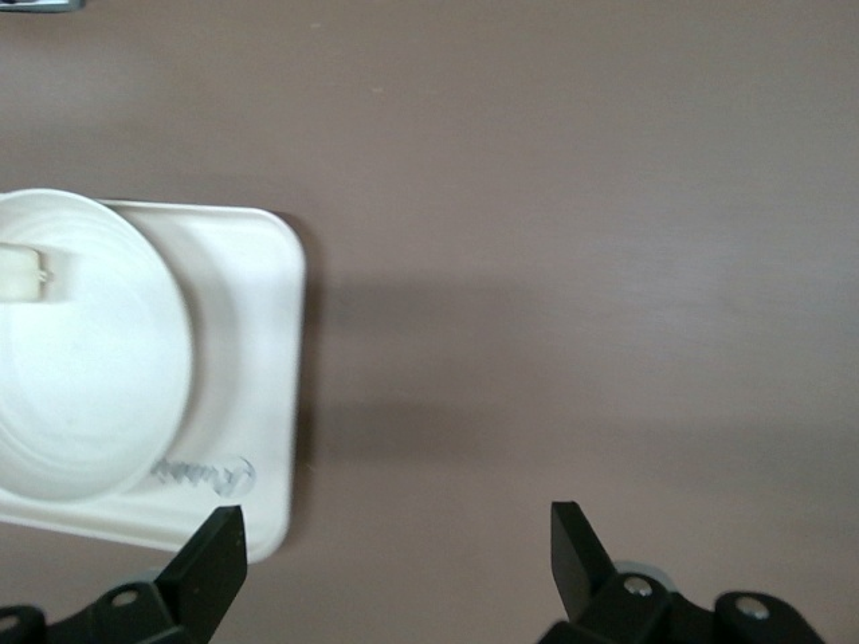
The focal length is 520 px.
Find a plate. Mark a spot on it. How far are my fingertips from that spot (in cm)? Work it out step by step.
Where the fingertips would meet: pixel (398, 513), depth: about 16.4 cm
Plate: pixel (97, 356), depth: about 34.8 cm
Forward = object depth - fingertip depth = 34.8 - 16.4 = 18.4 cm
Right of the fingertips: about -21.6 cm
Down from the fingertips: about -3.8 cm
Straight-line distance = sqrt(forward^2 + right^2 + down^2) = sqrt(18.4^2 + (-21.6)^2 + (-3.8)^2) = 28.6 cm
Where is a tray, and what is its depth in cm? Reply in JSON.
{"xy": [234, 260], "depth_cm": 32.8}
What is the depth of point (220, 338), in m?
0.332
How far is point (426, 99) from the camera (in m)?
0.307
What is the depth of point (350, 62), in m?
0.313
